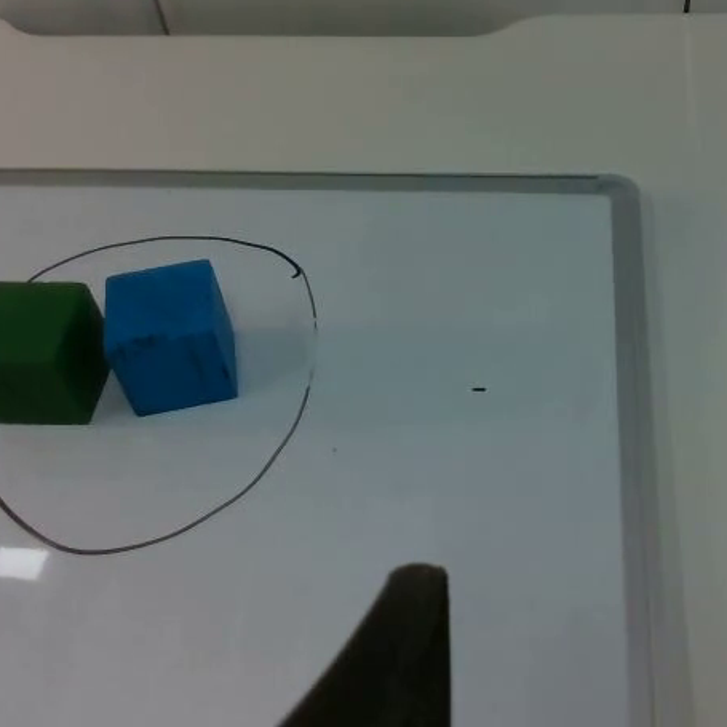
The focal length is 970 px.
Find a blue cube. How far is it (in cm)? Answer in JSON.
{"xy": [173, 336], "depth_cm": 44.2}
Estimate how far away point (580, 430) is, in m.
0.464
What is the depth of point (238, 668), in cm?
39.2
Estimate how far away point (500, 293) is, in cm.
52.8
